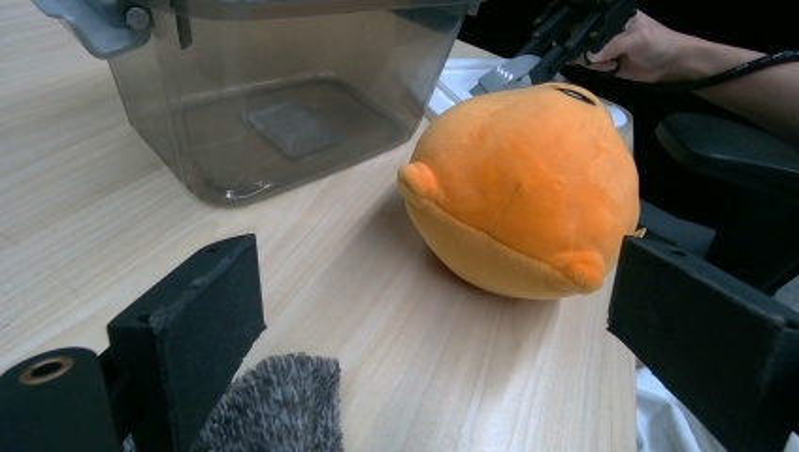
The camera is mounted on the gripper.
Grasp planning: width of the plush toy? 119 mm
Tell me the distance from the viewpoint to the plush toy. 189 mm
